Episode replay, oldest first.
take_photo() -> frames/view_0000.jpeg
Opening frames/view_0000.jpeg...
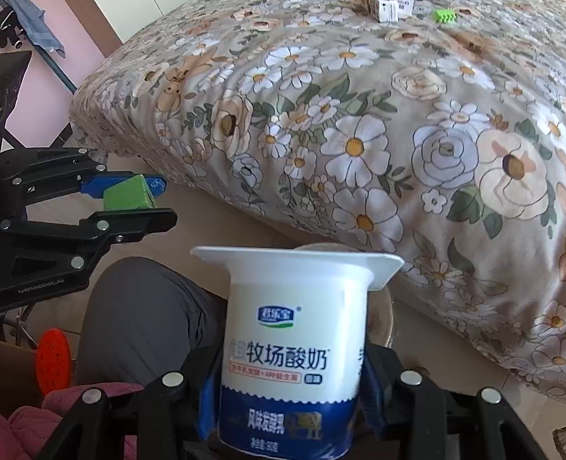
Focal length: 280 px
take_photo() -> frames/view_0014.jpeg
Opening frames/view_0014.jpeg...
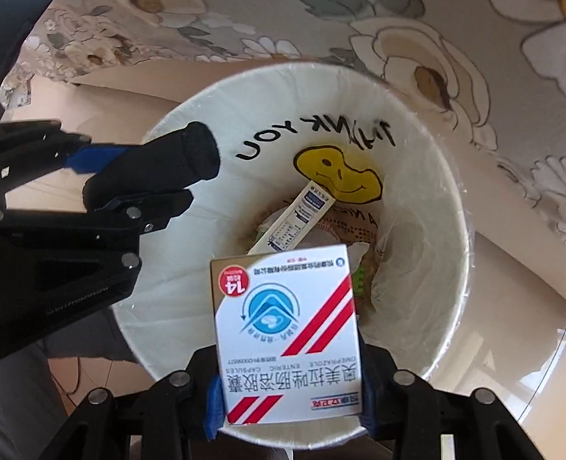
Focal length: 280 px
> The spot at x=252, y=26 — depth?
~5.8 inches
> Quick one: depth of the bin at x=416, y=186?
~6.8 inches
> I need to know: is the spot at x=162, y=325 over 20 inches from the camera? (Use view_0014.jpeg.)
no
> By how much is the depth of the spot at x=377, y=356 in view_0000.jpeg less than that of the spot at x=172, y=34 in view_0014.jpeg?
2.8 inches
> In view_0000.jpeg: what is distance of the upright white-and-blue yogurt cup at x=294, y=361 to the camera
~2.7 inches
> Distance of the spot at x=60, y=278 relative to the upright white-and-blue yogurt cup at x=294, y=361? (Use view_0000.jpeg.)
~4.4 inches
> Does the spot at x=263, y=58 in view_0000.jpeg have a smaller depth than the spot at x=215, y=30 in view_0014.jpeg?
no
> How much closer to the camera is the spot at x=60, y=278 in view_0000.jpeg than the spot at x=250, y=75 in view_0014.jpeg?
3.2 inches
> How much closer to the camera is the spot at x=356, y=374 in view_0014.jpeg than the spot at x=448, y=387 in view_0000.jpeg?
17.5 inches
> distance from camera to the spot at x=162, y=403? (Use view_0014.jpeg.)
~2.4 inches
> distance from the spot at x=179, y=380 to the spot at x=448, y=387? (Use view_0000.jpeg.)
~27.9 inches
